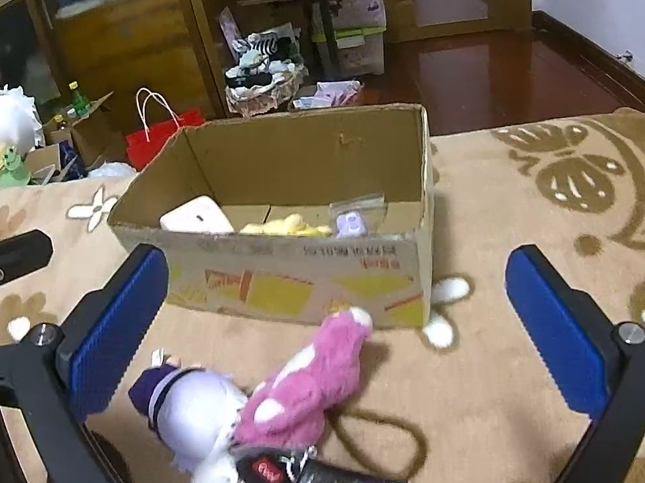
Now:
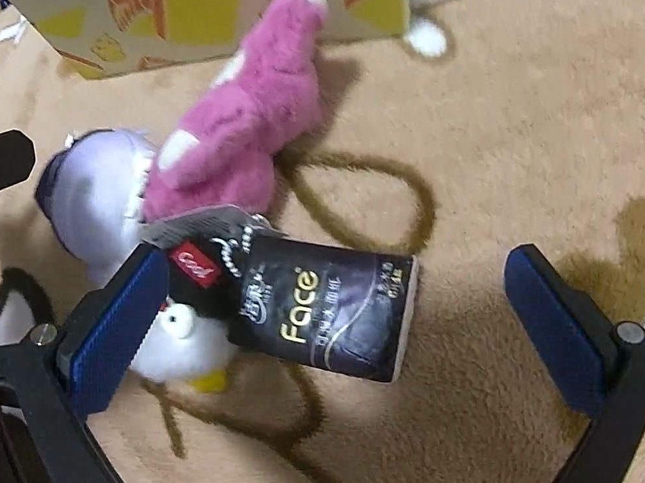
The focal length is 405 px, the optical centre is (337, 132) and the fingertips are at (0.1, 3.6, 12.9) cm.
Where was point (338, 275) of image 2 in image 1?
out of view
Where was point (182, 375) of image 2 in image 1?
out of view
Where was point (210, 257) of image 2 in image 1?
[278, 468]
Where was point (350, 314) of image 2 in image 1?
out of view
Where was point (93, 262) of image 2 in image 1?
[181, 453]
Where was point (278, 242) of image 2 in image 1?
[323, 465]
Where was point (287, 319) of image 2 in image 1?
out of view
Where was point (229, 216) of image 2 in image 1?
[294, 448]
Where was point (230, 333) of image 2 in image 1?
out of view
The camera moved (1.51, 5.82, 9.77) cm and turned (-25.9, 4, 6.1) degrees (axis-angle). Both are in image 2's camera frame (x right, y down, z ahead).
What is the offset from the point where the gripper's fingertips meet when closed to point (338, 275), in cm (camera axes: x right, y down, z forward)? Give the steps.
In image 1: out of view, so can't triangulate
Estimated depth ≈ 13.5 cm
Right of the camera ≈ 0.0 cm
Down from the camera ≈ 5.0 cm
From the fingertips = (right, down, depth) - fingertips = (0.0, 5.0, 13.5) - (0.1, 3.6, 12.9) = (-0.1, 1.4, 0.6) cm
If I closed now, would that point be between the fingertips? maybe
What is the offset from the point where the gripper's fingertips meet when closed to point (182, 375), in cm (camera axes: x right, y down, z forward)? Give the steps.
In image 1: out of view, so can't triangulate
Estimated depth ≈ 12.5 cm
Right of the camera ≈ -5.9 cm
Down from the camera ≈ 9.2 cm
From the fingertips = (right, down, depth) - fingertips = (-5.9, 9.2, 12.5) - (0.1, 3.6, 12.9) = (-6.0, 5.6, -0.4) cm
If I closed now, would that point be between the fingertips? no
